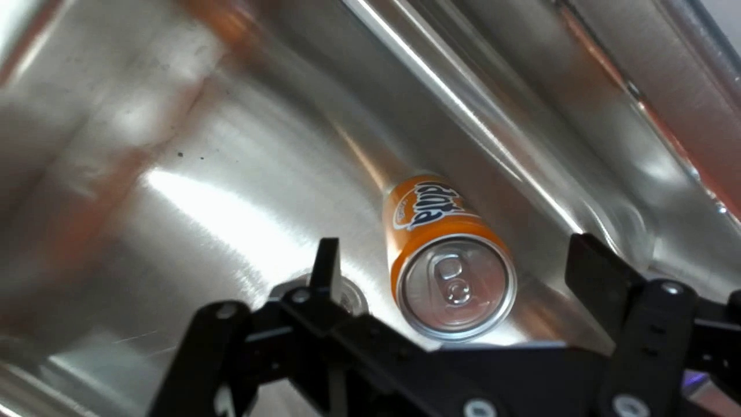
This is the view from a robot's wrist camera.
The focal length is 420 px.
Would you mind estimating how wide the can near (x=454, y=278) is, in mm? About 48 mm, judging by the image.
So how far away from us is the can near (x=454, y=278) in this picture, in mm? About 179 mm.
